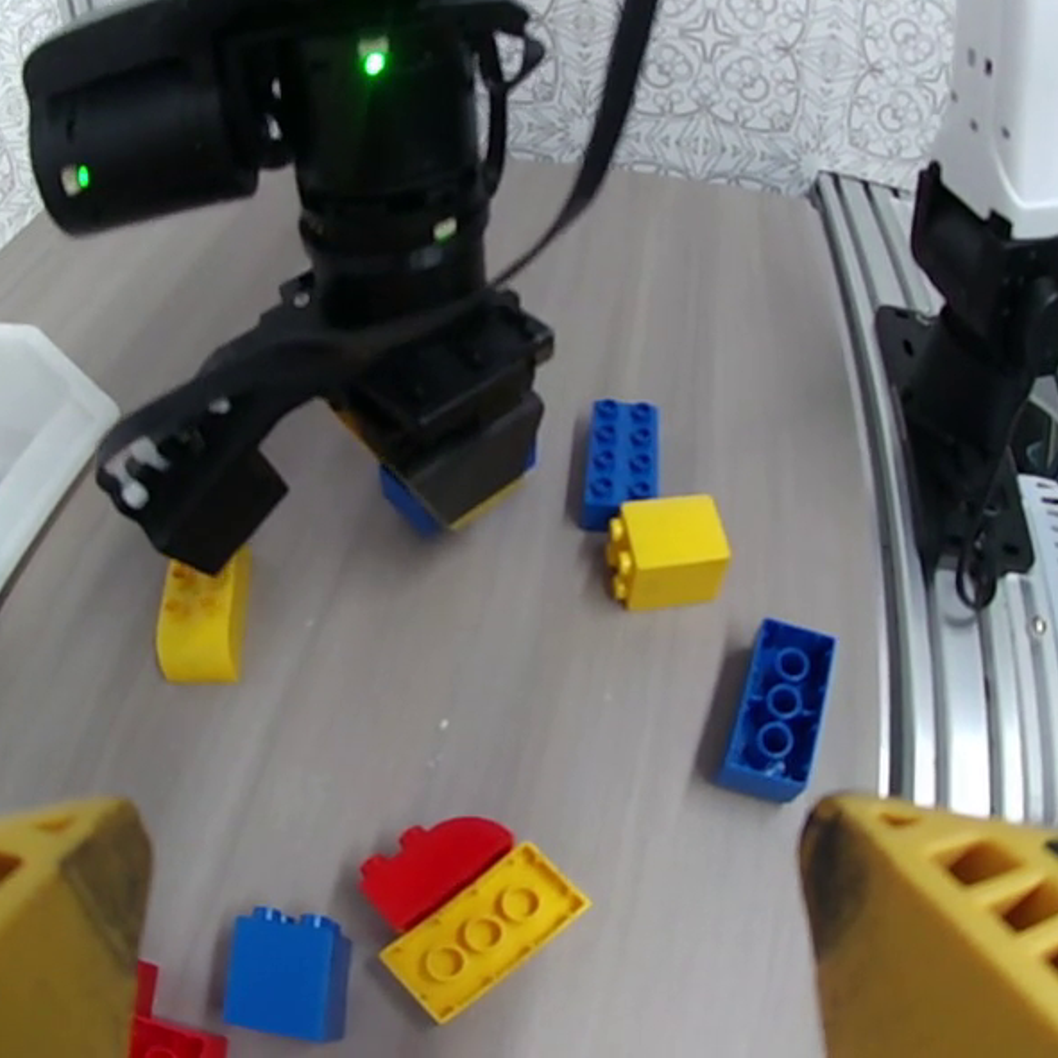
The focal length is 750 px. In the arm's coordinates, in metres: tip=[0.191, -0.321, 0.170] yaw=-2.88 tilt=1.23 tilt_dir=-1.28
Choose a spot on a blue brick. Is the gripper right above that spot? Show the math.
Blue brick: pixel (784, 697)
Spot straight below the gripper: (501, 964)
Offset right in the image ≈ 0.106 m
Offset up in the image ≈ 0.086 m
Image right, in the arm's axes = (cos(yaw), sin(yaw)) = (cos(-2.88), sin(-2.88)) = (-0.966, -0.259)
Image up, in the arm's axes = (-sin(yaw), cos(yaw)) = (0.259, -0.966)
Move = offset right * image right + offset up * image up = 0.106 * (-0.966, -0.259) + 0.086 * (0.259, -0.966) = (-0.080, -0.111) m
New position = tip + move = (0.191, -0.321) + (-0.080, -0.111) = (0.111, -0.432) m
Length of the move = sqrt((-0.080)^2 + (-0.111)^2) = 0.137 m
Lined up (within 0.02 m)? 0.137 >= 0.02, so no
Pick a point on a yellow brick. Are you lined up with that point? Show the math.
Yellow brick: pixel (670, 554)
Spot straight below the gripper: (501, 964)
Offset right in the image ≈ 0.068 m
Offset up in the image ≈ 0.143 m
Image right, in the arm's axes = (cos(yaw), sin(yaw)) = (cos(-2.88), sin(-2.88)) = (-0.966, -0.259)
Image up, in the arm's axes = (-sin(yaw), cos(yaw)) = (0.259, -0.966)
Move = offset right * image right + offset up * image up = 0.068 * (-0.966, -0.259) + 0.143 * (0.259, -0.966) = (-0.029, -0.156) m
New position = tip + move = (0.191, -0.321) + (-0.029, -0.156) = (0.162, -0.477) m
Length of the move = sqrt((-0.029)^2 + (-0.156)^2) = 0.159 m
Lined up (within 0.02 m)? 0.159 >= 0.02, so no
